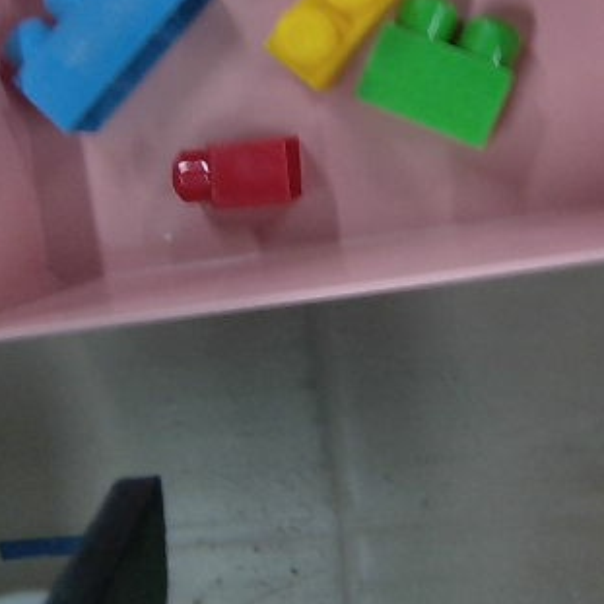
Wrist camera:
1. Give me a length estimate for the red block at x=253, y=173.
Roughly 0.059 m.
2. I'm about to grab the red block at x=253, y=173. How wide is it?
Roughly 0.029 m.
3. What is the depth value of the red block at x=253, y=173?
Roughly 0.414 m.
